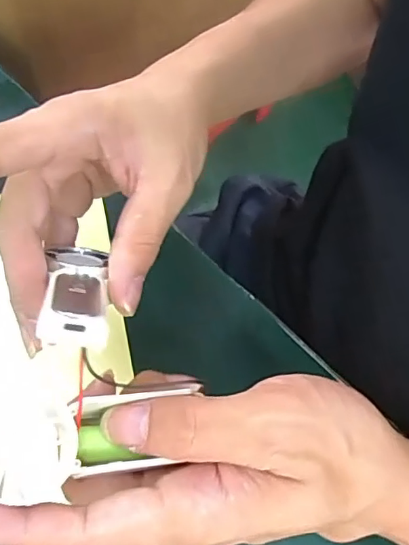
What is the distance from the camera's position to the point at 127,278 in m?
0.23

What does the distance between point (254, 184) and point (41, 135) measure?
380 mm

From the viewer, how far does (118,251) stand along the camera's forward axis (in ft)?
0.75

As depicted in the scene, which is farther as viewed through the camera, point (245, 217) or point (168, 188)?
point (245, 217)

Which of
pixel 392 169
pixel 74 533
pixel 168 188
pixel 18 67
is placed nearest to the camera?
pixel 74 533

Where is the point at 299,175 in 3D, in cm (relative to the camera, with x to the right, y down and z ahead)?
(10.6, -11.4, 61.1)

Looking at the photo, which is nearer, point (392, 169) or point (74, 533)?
point (74, 533)

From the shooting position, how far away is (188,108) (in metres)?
0.25

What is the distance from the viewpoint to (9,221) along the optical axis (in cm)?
22.1

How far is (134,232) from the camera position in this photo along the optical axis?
0.753ft

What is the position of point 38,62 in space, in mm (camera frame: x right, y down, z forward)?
(-170, -215, 503)

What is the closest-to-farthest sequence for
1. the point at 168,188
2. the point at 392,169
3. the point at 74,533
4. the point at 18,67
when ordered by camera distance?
the point at 74,533, the point at 168,188, the point at 392,169, the point at 18,67

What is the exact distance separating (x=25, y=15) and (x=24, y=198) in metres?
0.31

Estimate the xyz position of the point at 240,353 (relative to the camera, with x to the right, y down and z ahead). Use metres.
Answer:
(0.022, 0.054, 0.367)

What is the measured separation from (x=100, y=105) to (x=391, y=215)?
22.6cm

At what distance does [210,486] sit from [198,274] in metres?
0.20

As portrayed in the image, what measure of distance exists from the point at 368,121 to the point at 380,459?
0.794ft

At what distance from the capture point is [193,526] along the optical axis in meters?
0.19

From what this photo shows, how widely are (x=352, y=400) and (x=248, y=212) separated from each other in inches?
13.80

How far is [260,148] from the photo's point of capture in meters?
0.59

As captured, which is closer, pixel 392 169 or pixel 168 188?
pixel 168 188

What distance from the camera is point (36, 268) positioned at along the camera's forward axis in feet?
0.71

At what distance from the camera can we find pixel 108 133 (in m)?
0.22
